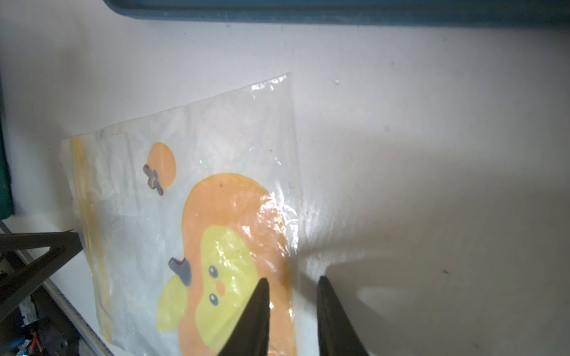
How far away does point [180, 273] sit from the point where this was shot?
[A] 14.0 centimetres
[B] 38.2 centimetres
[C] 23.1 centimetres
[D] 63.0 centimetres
A

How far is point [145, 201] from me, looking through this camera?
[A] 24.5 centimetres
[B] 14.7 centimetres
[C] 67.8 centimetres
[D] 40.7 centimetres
B

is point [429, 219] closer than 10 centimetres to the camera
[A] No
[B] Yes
B

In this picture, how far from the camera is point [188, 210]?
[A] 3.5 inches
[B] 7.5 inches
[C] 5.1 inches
C

